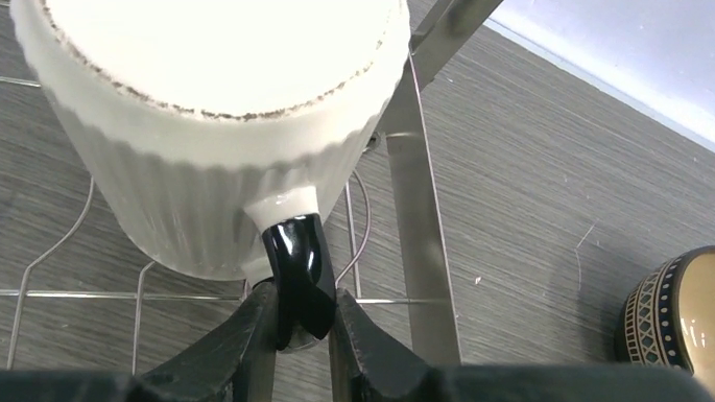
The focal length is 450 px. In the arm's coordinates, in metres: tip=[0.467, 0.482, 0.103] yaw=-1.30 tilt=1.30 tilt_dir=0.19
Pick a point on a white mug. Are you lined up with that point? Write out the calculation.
White mug: pixel (219, 85)
Spot straight below the gripper: (301, 296)
Gap right in the picture ≈ -0.037 m
Gap up in the picture ≈ 0.020 m
Picture right, in the arm's axes = (cos(yaw), sin(yaw)) = (cos(-1.30), sin(-1.30)) = (0.267, -0.964)
Picture up, in the arm's axes = (-sin(yaw), cos(yaw)) = (0.964, 0.267)
Move = gap right · picture right + gap up · picture up = -0.037 · (0.267, -0.964) + 0.020 · (0.964, 0.267) = (0.009, 0.041) m
Goal = tip + move = (0.467, 0.482) + (0.009, 0.041) = (0.476, 0.523) m
Length of the move = √(0.009² + 0.041²) = 0.042 m
Lined up (within 0.02 m)? 0.042 ≥ 0.02, so no
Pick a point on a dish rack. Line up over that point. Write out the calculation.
Dish rack: pixel (450, 19)
Spot straight below the gripper: (301, 296)
Gap right in the picture ≈ 0.056 m
Gap up in the picture ≈ 0.118 m
Picture right, in the arm's axes = (cos(yaw), sin(yaw)) = (cos(-1.30), sin(-1.30)) = (0.267, -0.964)
Picture up, in the arm's axes = (-sin(yaw), cos(yaw)) = (0.964, 0.267)
Move = gap right · picture right + gap up · picture up = 0.056 · (0.267, -0.964) + 0.118 · (0.964, 0.267) = (0.129, -0.022) m
Goal = tip + move = (0.467, 0.482) + (0.129, -0.022) = (0.596, 0.460) m
Length of the move = √(0.129² + (-0.022)²) = 0.131 m
Already lined up (within 0.02 m)? 0.131 ≥ 0.02, so no
